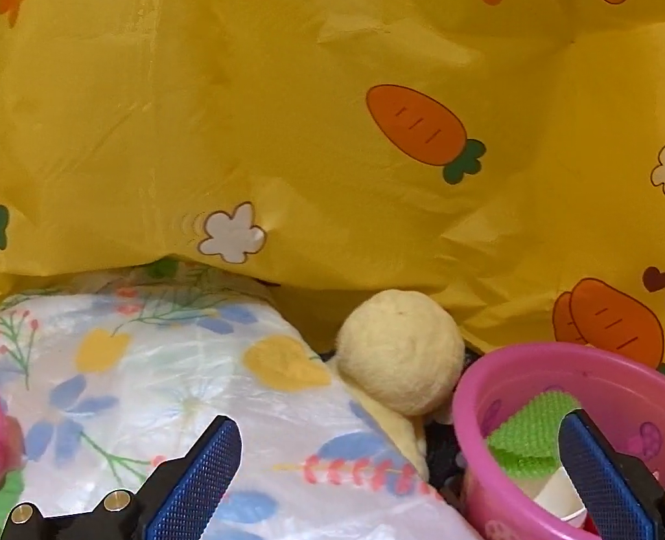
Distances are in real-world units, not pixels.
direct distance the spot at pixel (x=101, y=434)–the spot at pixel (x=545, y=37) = 62.4 cm
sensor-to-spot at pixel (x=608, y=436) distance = 29.1 cm
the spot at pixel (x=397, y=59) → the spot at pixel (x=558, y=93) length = 21.7 cm
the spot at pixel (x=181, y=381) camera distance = 30.6 cm
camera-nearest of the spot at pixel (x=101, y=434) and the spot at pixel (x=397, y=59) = The spot at pixel (x=101, y=434)
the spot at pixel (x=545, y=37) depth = 38.5 cm
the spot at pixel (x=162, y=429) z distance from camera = 26.2 cm
